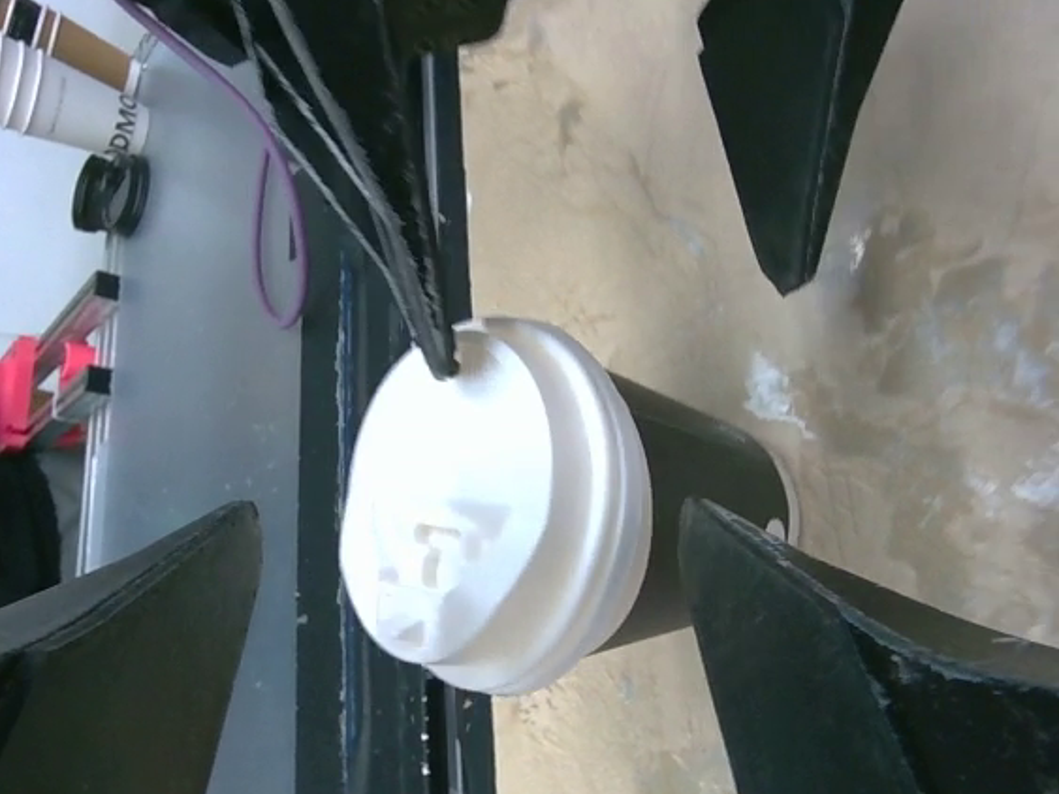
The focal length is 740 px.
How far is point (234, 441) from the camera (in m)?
0.53
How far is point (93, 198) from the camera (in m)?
0.86
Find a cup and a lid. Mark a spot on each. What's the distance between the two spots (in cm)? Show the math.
Cup: at (520, 490), depth ≈ 15.0 cm
Lid: at (448, 501), depth ≈ 16.6 cm
Difference across the image ≈ 1.5 cm
Depth difference = 16.6 − 15.0 = 1.6 cm
Straight-line distance = √(difference across the image² + depth difference²) = √(1.5² + 1.6²) = 2.2 cm
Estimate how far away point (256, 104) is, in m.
0.59
